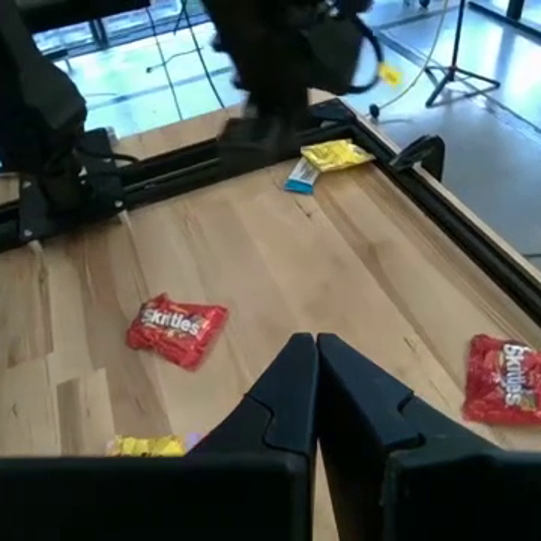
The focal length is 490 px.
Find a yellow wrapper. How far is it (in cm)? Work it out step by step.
Location: (335, 155)
Edge pixels: (309, 160), (363, 149)
Size in the image = sqrt((363 - 309)**2 + (160 - 149)**2) = 55 px
Actual size ~ 7.1 cm
Distance from the camera = focal length * actual size / size in the image = 490 * 7.1 / 55 = 63.3 cm
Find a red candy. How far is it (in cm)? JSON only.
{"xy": [510, 368], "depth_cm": 37.9}
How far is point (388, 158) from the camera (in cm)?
58.5
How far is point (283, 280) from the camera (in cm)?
48.9
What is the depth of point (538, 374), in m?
0.368
